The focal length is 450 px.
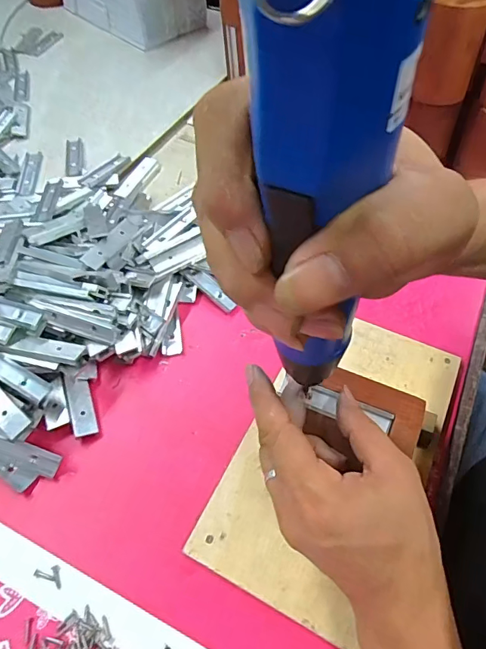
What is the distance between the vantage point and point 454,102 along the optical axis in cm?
47.2

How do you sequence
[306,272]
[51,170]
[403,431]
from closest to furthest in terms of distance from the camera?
1. [306,272]
2. [403,431]
3. [51,170]

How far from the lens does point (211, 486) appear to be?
36.8 centimetres

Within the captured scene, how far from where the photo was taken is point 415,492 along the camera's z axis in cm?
24.2

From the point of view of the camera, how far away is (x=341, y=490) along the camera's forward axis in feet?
0.760

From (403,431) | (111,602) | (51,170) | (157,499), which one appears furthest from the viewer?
(51,170)

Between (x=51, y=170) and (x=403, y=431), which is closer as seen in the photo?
(x=403, y=431)

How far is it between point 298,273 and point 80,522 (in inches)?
12.83

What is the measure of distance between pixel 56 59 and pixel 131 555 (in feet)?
2.628

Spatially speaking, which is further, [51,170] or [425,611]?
[51,170]

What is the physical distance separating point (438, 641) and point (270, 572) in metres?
0.128

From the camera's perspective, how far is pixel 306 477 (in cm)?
23.2

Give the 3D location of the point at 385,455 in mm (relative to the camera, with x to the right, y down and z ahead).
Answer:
(83, 74, 254)

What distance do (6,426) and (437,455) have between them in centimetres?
33.8

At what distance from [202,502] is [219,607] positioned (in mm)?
71

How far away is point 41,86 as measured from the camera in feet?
2.407

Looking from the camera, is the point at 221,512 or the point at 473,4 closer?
the point at 221,512

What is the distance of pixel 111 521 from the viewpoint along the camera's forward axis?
36.3 centimetres

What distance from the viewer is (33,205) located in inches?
21.88

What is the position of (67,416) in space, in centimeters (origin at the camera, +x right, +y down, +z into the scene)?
(-14.5, 7.6, 40.0)

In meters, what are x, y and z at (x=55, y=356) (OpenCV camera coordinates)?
(-0.152, 0.025, 0.391)

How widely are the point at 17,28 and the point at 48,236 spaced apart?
2.040 feet

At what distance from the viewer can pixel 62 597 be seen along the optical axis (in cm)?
33.5
